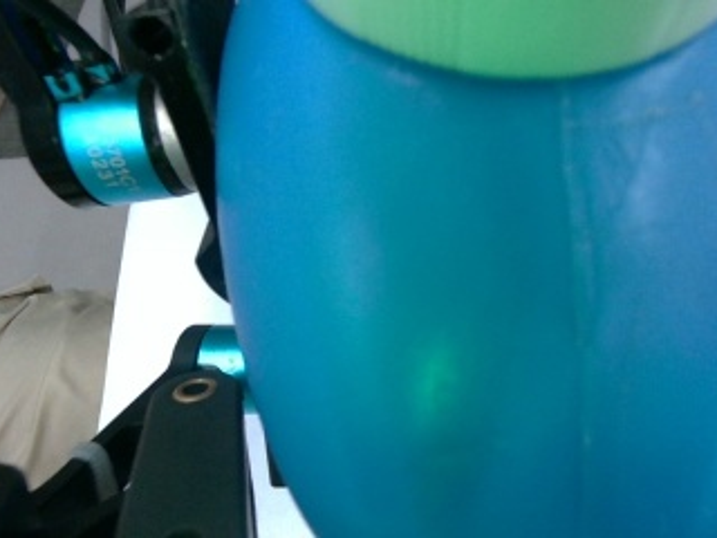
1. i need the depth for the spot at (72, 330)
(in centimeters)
It's about 41.8 cm away.
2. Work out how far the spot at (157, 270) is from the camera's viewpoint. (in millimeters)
I'd say 281 mm.
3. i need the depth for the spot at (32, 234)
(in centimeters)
108.0 cm or so.
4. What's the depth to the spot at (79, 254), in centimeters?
104.6 cm, roughly.
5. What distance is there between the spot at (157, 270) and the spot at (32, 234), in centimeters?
My estimate is 98.4 cm.
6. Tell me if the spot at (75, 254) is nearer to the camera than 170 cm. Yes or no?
Yes
